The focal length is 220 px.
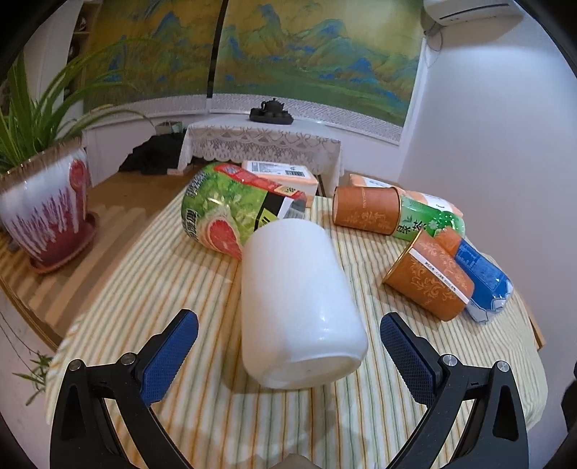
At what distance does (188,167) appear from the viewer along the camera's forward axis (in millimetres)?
1058

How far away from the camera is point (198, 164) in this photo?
106.2 centimetres

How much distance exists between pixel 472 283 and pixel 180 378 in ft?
0.88

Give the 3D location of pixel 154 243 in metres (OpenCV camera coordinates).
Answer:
(-0.152, -0.002, 0.218)

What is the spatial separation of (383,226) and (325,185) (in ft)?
2.40

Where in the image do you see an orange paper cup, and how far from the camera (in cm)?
[429, 285], 17.4 cm

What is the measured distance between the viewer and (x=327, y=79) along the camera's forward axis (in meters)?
1.24

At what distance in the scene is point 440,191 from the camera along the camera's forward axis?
44.47 inches

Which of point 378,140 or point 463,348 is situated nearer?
point 463,348

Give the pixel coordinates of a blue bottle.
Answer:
(480, 278)

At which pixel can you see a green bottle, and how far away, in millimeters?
(429, 222), 273 millimeters

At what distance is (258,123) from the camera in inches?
38.81

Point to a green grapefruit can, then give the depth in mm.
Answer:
(231, 213), 171 mm

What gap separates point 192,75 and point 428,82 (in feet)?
5.87

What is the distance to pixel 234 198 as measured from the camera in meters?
0.17

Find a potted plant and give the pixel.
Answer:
(47, 209)

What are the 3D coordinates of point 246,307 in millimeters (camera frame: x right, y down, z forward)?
(-24, 35, 122)

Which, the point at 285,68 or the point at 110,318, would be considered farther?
the point at 285,68

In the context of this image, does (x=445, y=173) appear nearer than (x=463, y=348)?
No

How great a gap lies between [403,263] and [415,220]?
132mm

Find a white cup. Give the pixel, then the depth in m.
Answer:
(296, 303), 0.105 m

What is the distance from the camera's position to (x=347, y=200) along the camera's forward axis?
27.6cm

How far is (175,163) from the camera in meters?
1.09
